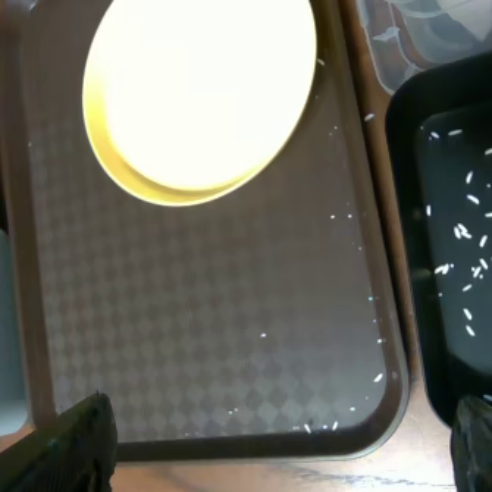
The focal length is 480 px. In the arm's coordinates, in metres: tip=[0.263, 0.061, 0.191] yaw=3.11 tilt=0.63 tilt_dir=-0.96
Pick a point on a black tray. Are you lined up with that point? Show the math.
Black tray: at (444, 221)
Where the gripper would land, going straight down: (413, 344)
Offset right in the picture ≈ 0.017 m
Offset up in the picture ≈ 0.071 m
Picture right, in the arm's axes = (cos(yaw), sin(yaw)) = (cos(3.11), sin(3.11)) = (-1.000, 0.032)
Picture up, in the arm's axes = (-sin(yaw), cos(yaw)) = (-0.032, -1.000)
Move = offset right · picture right + offset up · picture up = 0.017 · (-1.000, 0.032) + 0.071 · (-0.032, -1.000) = (-0.019, -0.070) m
Target = tip + move = (0.263, 0.061) + (-0.019, -0.070) = (0.244, -0.009) m
Length of the move = √((-0.019)² + (-0.070)²) = 0.073 m
Lined up (within 0.02 m)? 0.073 ≥ 0.02, so no
